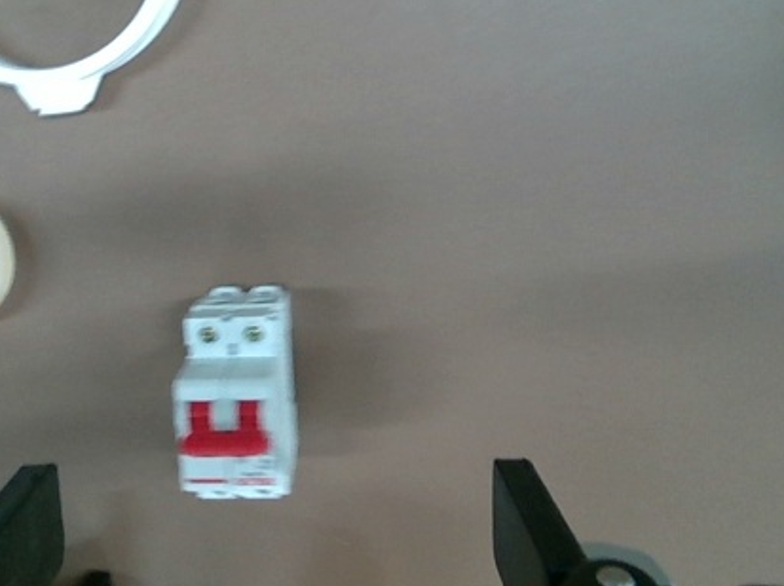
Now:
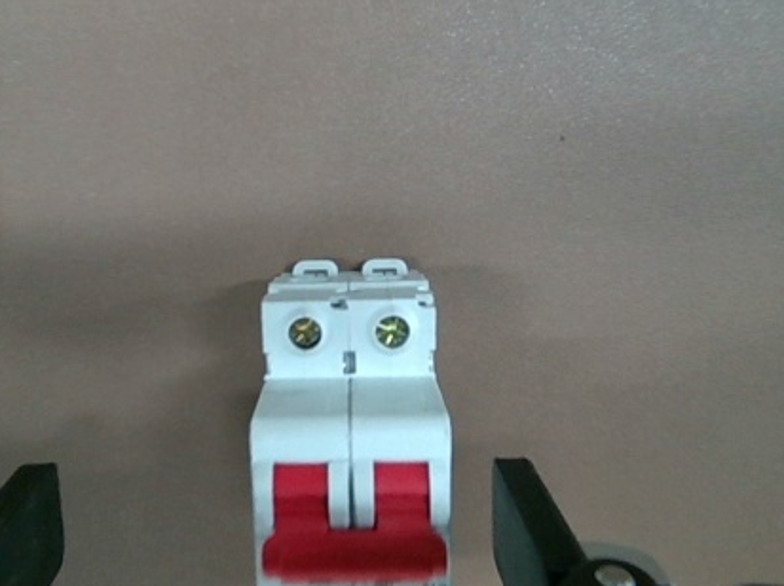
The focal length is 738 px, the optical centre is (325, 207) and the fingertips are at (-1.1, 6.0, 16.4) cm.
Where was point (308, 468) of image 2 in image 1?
[203, 403]
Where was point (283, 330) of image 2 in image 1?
[196, 333]
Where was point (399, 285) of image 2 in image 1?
[262, 306]
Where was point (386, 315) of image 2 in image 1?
[251, 325]
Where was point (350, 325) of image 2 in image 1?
[232, 330]
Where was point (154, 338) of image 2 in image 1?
[132, 331]
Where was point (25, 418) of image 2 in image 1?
[60, 378]
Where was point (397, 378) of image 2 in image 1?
[256, 357]
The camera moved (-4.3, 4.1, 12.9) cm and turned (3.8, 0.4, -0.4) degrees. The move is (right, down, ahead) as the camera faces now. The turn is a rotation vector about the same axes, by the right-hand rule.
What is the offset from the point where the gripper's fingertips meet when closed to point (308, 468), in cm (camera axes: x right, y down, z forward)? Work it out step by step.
Same point in image 1: (203, 403)
Lens distortion: small
Without the rotation = (203, 403) rotated by (-3.8, -0.4, 0.4) degrees = (194, 456)
Disparity in x = 194 - 308 = -114 px
Pixels from centre = 194 - 325 = -131 px
Depth = (focal length * move right - pixels from centre * move ahead) / disparity = (738 * (-4.3) - (-131) * 12.9) / (-114) = (-3173.4 - (-1689.9)) / (-114) = -1483.5 / (-114) = 13.0 cm
Right of the camera = (x - centre x) * depth / focal length = (308 - 325) * 13.0 / 738 = -0.3 cm
Down from the camera = (y - centre y) * depth / focal length = (468 - 207) * 13.0 / 738 = 4.6 cm
Offset = (right, down, depth) - fingertips = (-0.3, 4.6, 13.0) - (-1.1, 6.0, 16.4) = (0.8, -1.4, -3.4) cm
Between the fingers? maybe
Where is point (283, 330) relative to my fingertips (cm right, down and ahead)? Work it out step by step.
Same point in image 1: (196, 333)
Lens distortion: small
Without the rotation = (196, 333) rotated by (-3.8, -0.4, 0.4) degrees = (188, 383)
Disparity in x = 188 - 283 = -95 px
Pixels from centre = 188 - 325 = -137 px
Depth = (focal length * move right - pixels from centre * move ahead) / disparity = (738 * (-4.3) - (-137) * 12.9) / (-95) = (-3173.4 - (-1767.3)) / (-95) = -1406.1 / (-95) = 14.8 cm
Right of the camera = (x - centre x) * depth / focal length = (283 - 325) * 14.8 / 738 = -0.8 cm
Down from the camera = (y - centre y) * depth / focal length = (330 - 207) * 14.8 / 738 = 2.5 cm
Offset = (right, down, depth) - fingertips = (-0.8, 2.5, 14.8) - (-1.1, 6.0, 16.4) = (0.3, -3.5, -1.6) cm
Between the fingers? no
